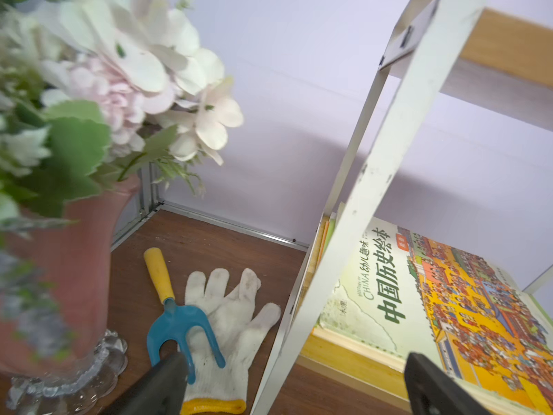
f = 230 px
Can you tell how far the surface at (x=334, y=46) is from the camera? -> It's roughly 0.387 m from the lens.
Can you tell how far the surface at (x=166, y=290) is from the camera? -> It's roughly 0.343 m from the lens.
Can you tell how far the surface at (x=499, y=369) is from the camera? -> It's roughly 0.155 m from the lens.
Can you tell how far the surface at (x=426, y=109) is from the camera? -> It's roughly 0.077 m from the lens.
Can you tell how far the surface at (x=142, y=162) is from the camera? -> It's roughly 0.150 m from the lens.
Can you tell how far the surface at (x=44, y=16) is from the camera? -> It's roughly 0.101 m from the lens.
